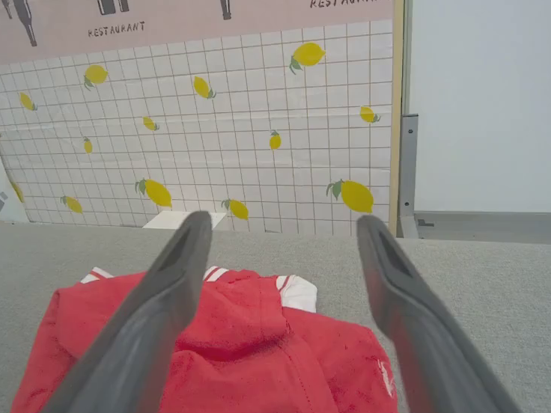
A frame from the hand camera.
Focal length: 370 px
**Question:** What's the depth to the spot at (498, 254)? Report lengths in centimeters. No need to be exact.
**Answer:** 41 cm

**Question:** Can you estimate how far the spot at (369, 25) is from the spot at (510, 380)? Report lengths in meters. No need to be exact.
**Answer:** 0.74 m

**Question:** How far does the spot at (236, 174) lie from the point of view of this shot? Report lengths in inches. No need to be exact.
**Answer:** 40 in

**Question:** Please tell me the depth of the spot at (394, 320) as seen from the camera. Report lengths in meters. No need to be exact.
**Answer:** 0.08 m

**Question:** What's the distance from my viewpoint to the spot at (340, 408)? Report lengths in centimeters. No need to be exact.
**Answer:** 24 cm

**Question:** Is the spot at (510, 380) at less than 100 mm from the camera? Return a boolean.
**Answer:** false

